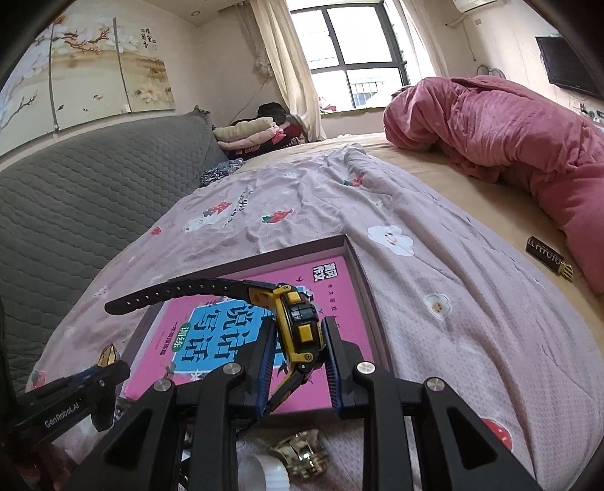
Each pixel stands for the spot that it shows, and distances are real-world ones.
As the crow flies, pixel (305,118) to pixel (314,327) is 2.614 meters.
From where the picture was taken, pixel (241,449) is about 0.142 meters away.
Pixel (246,155) lies at roughly 1.741 meters from the camera.
For pixel (314,327) versus pixel (250,339), the deeper object is pixel (250,339).
